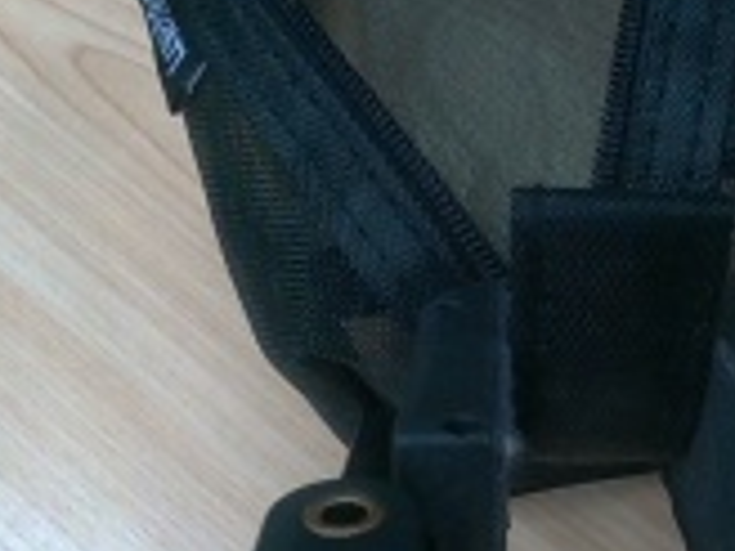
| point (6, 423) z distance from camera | 0.180m |
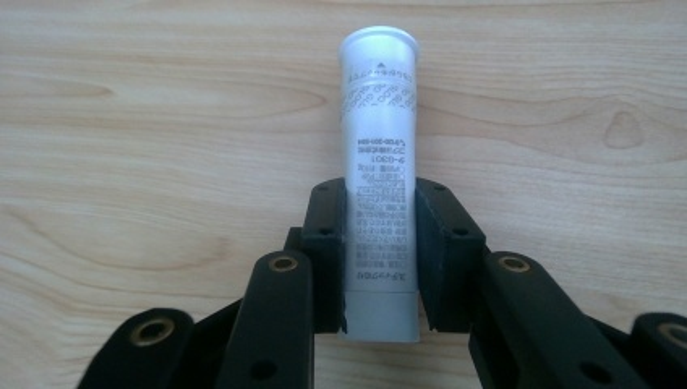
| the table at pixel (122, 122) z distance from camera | 0.149m |
